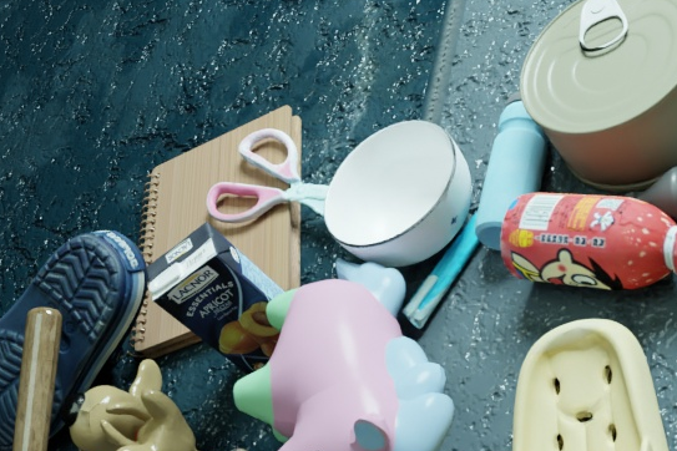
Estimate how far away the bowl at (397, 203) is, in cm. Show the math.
Opposite edges: (325, 194), (472, 194)
Real size across the line of sight ≈ 11.0 cm
Size in pixels = 472 - 325 = 147 px
Focal length ≈ 1140 px
Distance = focal length × real size / size in pixels = 1140 × 11.0 / 147 = 85.3 cm
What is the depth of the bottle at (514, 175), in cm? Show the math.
Opposite edges: (523, 102), (486, 247)
Real size across the line of sight ≈ 10.9 cm
Size in pixels = √((523 - 486)² + (247 - 102)²) = 150 px
Distance = focal length × real size / size in pixels = 1140 × 10.9 / 150 = 82.8 cm
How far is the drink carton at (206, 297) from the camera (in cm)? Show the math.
Opposite edges: (154, 259), (269, 357)
Real size across the line of sight ≈ 11.4 cm
Size in pixels = √((269 - 154)² + (357 - 259)²) = 151 px
Distance = focal length × real size / size in pixels = 1140 × 11.4 / 151 = 86.1 cm
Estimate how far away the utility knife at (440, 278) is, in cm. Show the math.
Opposite edges: (475, 222), (407, 322)
Real size across the line of sight ≈ 8.9 cm
Size in pixels = √((475 - 407)² + (322 - 222)²) = 121 px
Distance = focal length × real size / size in pixels = 1140 × 8.9 / 121 = 83.9 cm
